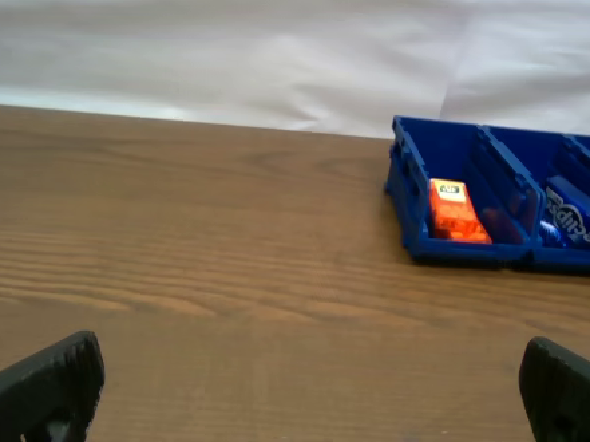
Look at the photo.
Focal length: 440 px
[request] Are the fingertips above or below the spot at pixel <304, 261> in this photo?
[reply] In the photo, the fingertips are below the spot at pixel <304, 261>.
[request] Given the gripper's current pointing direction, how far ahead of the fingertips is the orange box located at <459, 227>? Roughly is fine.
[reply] 0.28 meters along the approach axis.
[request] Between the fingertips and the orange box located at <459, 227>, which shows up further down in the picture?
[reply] In the picture, the fingertips appear further down.
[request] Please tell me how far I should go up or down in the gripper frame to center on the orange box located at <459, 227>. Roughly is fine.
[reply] Go 0.12 meters down.
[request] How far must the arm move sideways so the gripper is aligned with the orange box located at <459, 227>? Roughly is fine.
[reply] Best guess: 0.12 meters right.
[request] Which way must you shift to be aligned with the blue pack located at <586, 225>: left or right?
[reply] My answer: right.
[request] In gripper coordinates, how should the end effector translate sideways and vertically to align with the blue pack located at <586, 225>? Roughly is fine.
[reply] It's 0.24 meters right and 0.12 meters down.
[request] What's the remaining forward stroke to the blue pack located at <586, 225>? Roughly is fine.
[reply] It's 0.29 meters.
